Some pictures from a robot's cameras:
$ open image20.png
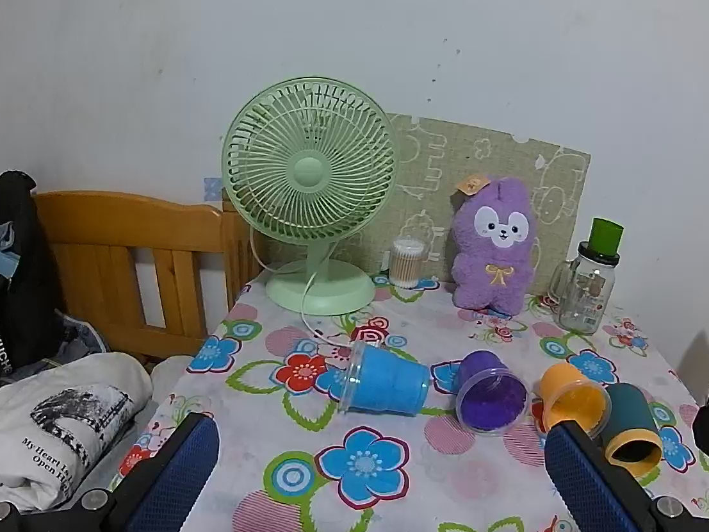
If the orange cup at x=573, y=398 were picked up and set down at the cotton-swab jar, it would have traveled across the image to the left.
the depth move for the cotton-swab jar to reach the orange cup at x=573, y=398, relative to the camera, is closer
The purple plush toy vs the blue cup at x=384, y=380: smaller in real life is the blue cup.
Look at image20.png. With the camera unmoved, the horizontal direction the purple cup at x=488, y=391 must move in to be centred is left.
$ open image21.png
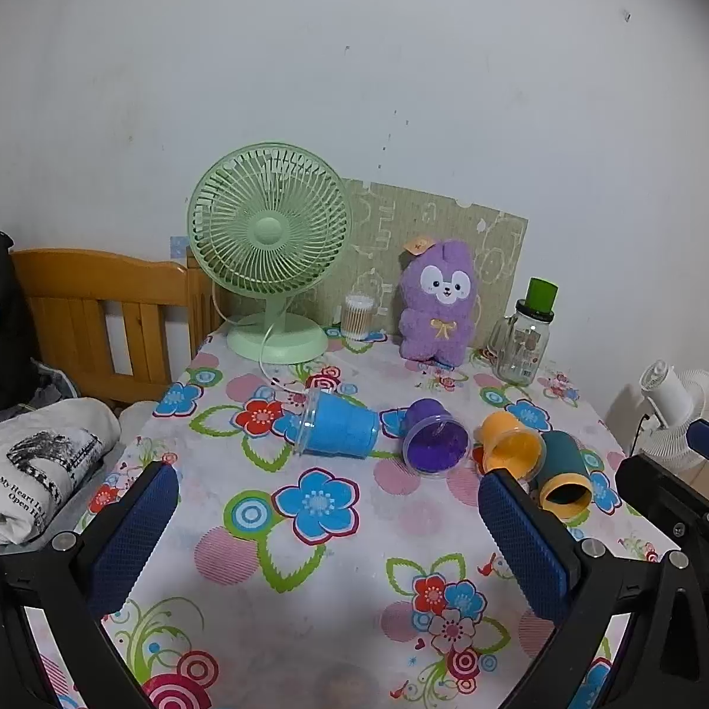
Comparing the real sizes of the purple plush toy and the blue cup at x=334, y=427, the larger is the purple plush toy.
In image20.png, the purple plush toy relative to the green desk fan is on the right.
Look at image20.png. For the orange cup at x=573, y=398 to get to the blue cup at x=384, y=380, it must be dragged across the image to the left.
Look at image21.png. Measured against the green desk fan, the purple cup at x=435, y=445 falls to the right in the image.
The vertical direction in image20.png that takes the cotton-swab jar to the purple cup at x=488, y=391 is down.
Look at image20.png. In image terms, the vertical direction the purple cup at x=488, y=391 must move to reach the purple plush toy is up.
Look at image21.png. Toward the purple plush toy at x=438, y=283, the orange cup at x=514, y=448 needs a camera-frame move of 38 millimeters to the left, 239 millimeters up and 196 millimeters forward.
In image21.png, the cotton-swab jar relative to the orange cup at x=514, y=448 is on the left.
